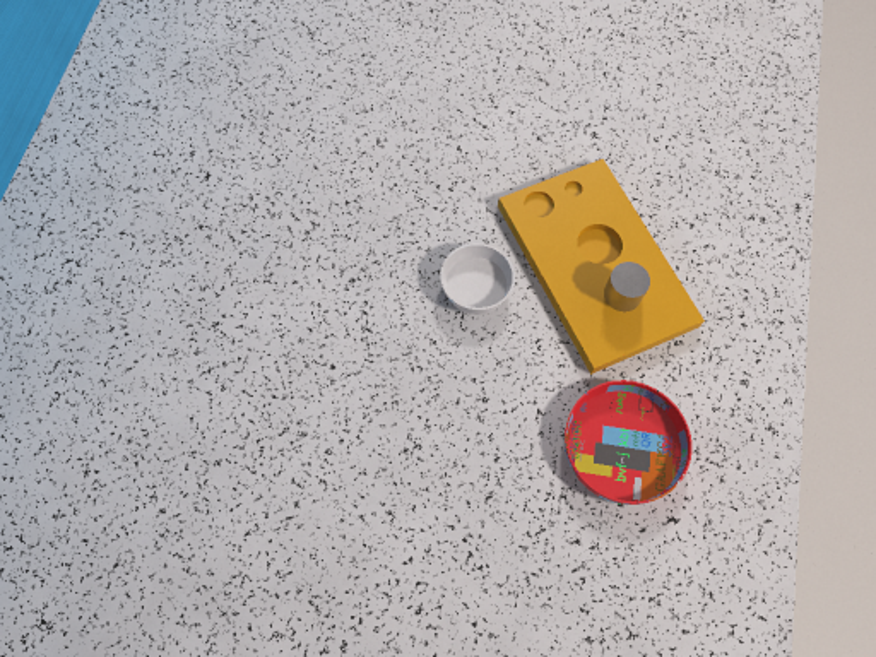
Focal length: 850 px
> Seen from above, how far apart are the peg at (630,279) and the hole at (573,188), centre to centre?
129 millimetres
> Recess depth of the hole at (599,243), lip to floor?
11 millimetres
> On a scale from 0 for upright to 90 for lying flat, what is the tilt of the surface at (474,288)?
90°
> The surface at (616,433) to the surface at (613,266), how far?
171 millimetres
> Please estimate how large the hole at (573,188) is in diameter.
19 millimetres
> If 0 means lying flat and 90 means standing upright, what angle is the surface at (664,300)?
0°
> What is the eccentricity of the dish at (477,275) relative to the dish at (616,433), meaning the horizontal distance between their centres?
213 millimetres
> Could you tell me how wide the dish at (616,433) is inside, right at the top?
113 millimetres
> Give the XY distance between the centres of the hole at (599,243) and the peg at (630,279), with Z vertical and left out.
60 millimetres
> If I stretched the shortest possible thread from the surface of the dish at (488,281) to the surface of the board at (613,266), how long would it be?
25 millimetres
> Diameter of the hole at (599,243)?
46 millimetres
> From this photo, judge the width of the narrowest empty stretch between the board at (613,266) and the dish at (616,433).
18 millimetres
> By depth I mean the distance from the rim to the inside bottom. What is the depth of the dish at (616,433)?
18 millimetres
